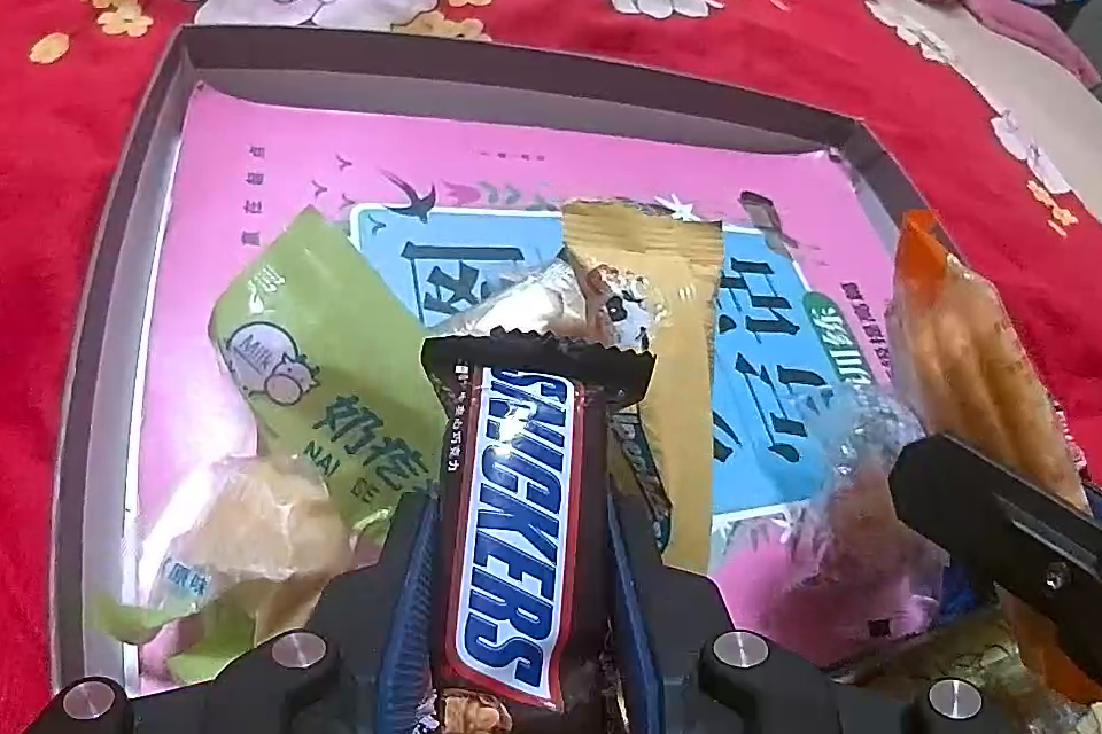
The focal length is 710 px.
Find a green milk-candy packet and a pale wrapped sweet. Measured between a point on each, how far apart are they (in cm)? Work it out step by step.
Green milk-candy packet: pixel (325, 374), depth ≈ 12.9 cm
Pale wrapped sweet: pixel (262, 523), depth ≈ 11.8 cm
Difference across the image ≈ 2.8 cm
Depth difference = 12.9 − 11.8 = 1.1 cm
Distance = √(difference across the image² + depth difference²) = √(2.8² + 1.1²) = 3.0 cm
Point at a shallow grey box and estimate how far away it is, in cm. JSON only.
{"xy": [107, 305], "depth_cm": 14.8}
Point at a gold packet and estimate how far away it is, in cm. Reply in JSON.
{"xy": [658, 305], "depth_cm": 14.8}
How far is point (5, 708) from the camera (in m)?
0.098
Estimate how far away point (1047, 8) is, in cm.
109.7
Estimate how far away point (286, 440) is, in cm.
12.9
